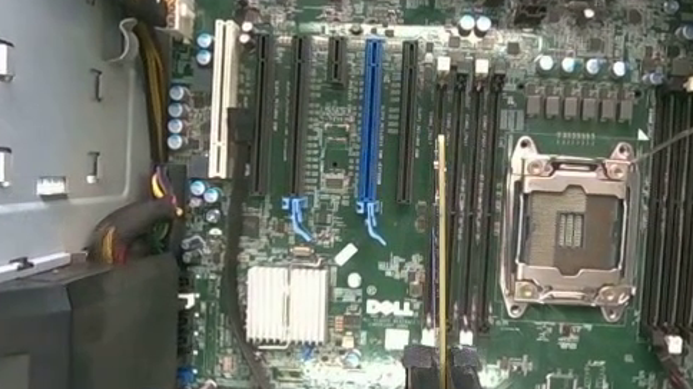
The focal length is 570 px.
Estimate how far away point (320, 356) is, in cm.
32.4
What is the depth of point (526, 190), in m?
0.316
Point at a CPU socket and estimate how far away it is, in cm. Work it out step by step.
Position in the image: (570, 209)
Endpoints: (565, 305), (573, 156)
Span in pixels = sqrt((573 - 565)^2 + (305 - 156)^2) = 149 px
Physical span: about 8.4 cm
Depth = focal length * physical span / span in pixels = 570 * 8.4 / 149 = 32.1 cm
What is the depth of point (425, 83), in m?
0.318
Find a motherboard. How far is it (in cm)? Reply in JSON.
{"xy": [541, 70], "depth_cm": 31.5}
